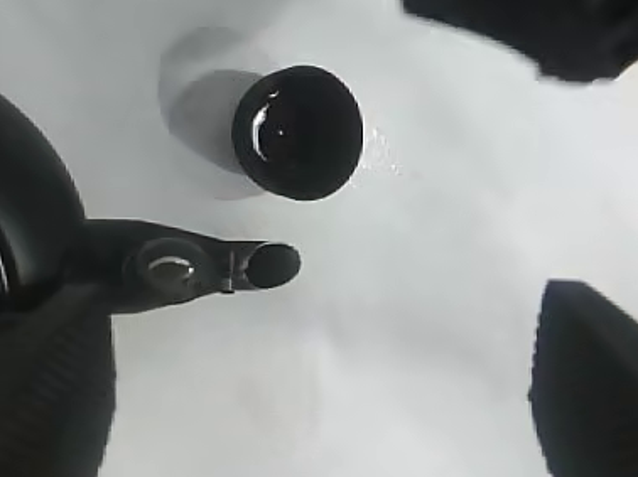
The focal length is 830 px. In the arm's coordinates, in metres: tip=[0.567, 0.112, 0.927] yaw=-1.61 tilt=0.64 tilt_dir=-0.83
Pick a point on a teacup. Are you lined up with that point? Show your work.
Teacup: pixel (297, 130)
Spot straight below the gripper: (38, 246)
Error right in the image: about 0.096 m
Error up in the image: about 0.046 m
Image right, in the arm's axes = (cos(yaw), sin(yaw)) = (cos(-1.61), sin(-1.61)) = (-0.039, -0.999)
Image up, in the arm's axes = (-sin(yaw), cos(yaw)) = (0.999, -0.039)
Move = error right * image right + error up * image up = 0.096 * (-0.039, -0.999) + 0.046 * (0.999, -0.039) = (0.042, -0.098) m
Goal = tip + move = (0.567, 0.112) + (0.042, -0.098) = (0.609, 0.014) m
Distance to move = sqrt(0.042^2 + (-0.098)^2) = 0.107 m
Lined up (within 0.02 m)? 0.107 >= 0.02, so no
